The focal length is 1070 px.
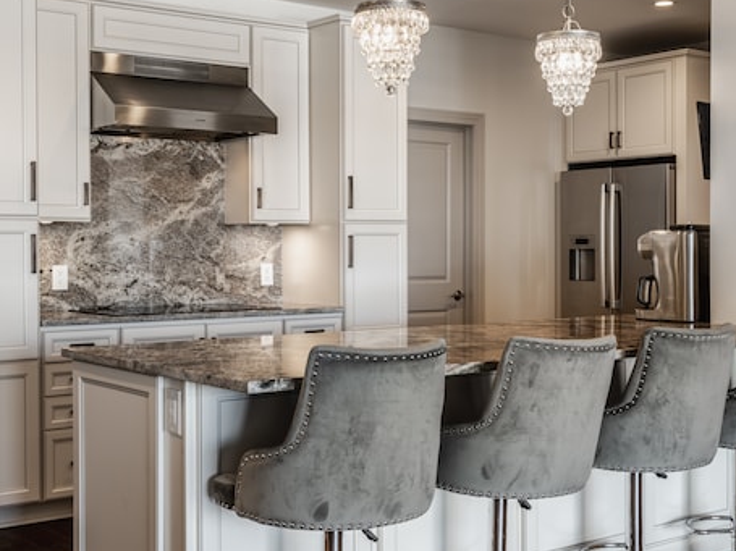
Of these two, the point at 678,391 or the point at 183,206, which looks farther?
the point at 183,206

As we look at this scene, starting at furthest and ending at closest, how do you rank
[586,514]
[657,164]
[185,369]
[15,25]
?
[657,164] → [15,25] → [586,514] → [185,369]

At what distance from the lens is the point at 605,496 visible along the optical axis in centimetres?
373

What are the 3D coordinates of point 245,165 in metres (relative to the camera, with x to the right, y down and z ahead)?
(-0.64, -0.57, 5.55)

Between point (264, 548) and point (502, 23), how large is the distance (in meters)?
4.51

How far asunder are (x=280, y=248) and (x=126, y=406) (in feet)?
9.76

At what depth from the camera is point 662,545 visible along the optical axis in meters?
3.96

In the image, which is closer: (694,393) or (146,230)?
(694,393)

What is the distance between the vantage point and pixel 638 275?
6586 millimetres

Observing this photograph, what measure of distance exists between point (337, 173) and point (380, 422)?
3.11 metres

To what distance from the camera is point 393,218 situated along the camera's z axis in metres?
5.69

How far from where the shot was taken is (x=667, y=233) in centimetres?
442

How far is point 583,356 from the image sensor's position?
9.31 ft

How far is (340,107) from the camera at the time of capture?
5470 mm

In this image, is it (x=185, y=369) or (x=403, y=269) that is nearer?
(x=185, y=369)

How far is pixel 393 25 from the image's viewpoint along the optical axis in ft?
11.0

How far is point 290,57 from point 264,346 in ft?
8.67

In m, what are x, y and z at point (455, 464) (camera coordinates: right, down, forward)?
(0.23, 0.50, 2.85)

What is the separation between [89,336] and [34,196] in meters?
0.66

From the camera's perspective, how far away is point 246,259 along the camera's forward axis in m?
5.83

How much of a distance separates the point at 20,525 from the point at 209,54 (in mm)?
2426

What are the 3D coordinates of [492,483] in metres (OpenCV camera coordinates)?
(0.32, 0.54, 2.81)

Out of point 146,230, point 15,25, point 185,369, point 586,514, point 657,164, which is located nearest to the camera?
point 185,369
